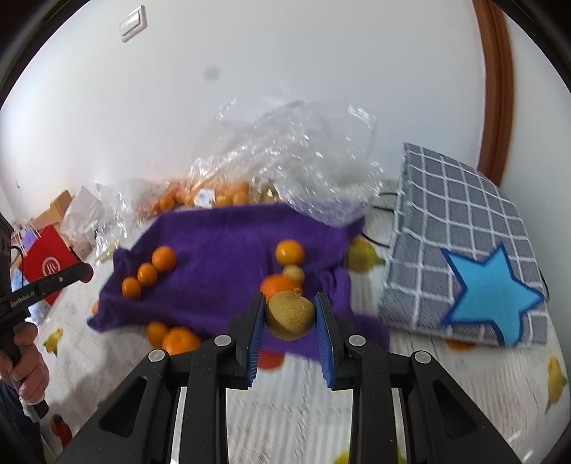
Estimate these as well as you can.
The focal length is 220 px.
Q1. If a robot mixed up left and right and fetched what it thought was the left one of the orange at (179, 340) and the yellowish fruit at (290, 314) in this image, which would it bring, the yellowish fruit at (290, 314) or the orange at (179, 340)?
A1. The yellowish fruit.

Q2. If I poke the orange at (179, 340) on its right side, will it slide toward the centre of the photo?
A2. No.

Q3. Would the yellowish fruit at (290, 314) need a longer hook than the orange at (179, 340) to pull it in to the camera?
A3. No.

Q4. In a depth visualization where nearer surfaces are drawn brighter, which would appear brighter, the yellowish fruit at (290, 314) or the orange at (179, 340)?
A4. The yellowish fruit.

